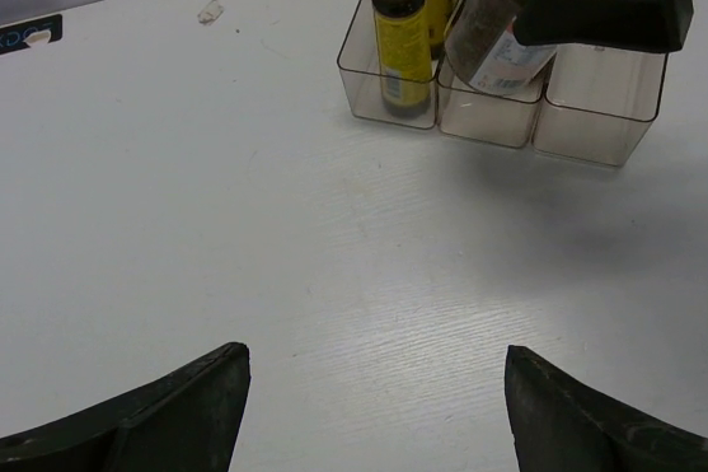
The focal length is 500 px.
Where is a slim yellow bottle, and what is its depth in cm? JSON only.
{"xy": [399, 14], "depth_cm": 32.8}
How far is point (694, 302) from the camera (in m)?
0.361
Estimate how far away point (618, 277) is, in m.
0.372
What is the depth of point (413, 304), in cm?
38.2
